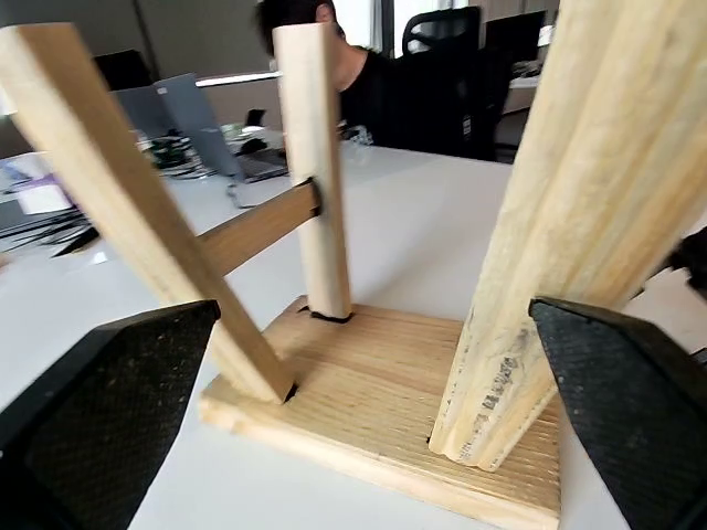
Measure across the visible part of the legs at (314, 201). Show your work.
True size: about 19.5 cm
Edges: (304, 25), (321, 316)
Apparent size = sqrt((321 - 304)^2 + (316 - 25)^2) = 291 px
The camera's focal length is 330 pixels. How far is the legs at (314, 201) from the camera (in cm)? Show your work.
Distance from the camera = focal length * true size / apparent size = 330 * 19.5 / 291 = 22.1 cm
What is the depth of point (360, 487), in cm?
19.1
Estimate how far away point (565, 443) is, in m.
0.195
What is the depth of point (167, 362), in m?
0.075
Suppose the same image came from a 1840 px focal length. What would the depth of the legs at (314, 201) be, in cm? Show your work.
Distance from the camera = focal length * true size / apparent size = 1840 * 19.5 / 291 = 123.3 cm
